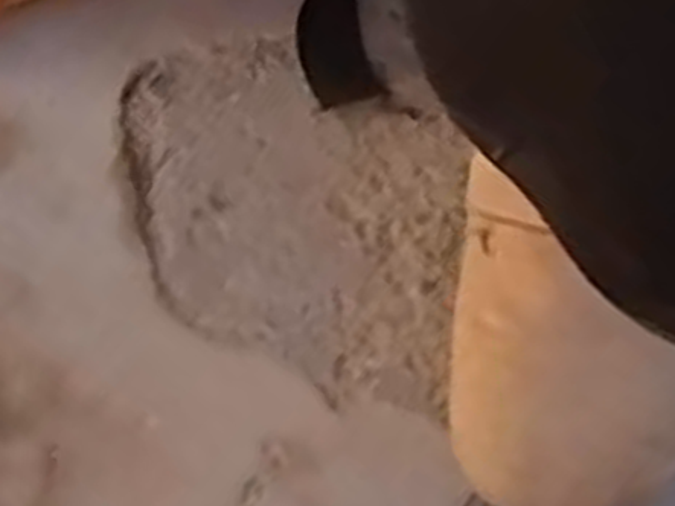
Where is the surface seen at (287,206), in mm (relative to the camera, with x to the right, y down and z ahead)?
(-24, -22, 565)

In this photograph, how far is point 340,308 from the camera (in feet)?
1.79

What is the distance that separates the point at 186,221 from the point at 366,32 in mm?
137

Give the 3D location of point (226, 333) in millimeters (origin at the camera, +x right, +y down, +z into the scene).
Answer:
(-50, 36, 533)

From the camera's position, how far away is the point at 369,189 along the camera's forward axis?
0.57 metres

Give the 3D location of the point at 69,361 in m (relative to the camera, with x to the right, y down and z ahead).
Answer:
(-0.117, 0.048, 0.510)

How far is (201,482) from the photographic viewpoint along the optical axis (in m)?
0.50

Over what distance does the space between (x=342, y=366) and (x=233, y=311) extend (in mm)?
54

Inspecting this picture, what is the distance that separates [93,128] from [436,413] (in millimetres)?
209

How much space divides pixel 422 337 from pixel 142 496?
0.475ft

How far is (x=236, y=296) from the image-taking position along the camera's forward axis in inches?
21.32

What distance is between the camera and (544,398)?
0.49 metres

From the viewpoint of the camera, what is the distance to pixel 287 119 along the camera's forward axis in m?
0.58

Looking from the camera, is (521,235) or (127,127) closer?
(521,235)

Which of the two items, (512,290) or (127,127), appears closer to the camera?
(512,290)

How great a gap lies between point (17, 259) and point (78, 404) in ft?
0.24

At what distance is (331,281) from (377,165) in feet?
0.21

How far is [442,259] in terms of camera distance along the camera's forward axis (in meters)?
0.56

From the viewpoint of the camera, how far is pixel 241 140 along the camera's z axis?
22.56 inches

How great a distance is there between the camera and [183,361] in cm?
52.2
